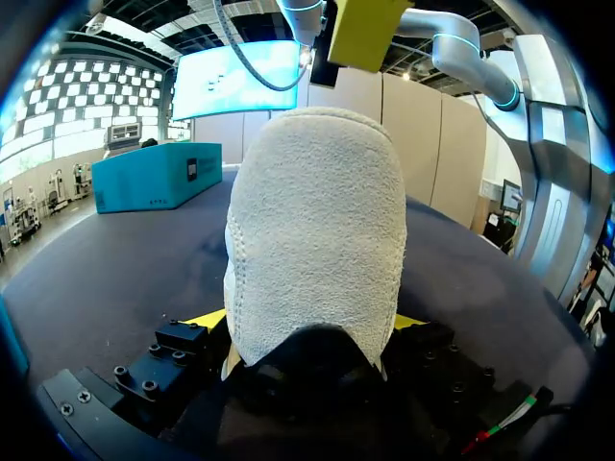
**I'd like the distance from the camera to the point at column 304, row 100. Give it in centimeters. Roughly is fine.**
184 centimeters.

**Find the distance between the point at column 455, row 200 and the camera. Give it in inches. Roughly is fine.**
86 inches.

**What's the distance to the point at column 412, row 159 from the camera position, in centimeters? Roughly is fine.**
203 centimeters.

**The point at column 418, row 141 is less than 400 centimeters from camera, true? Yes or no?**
Yes.

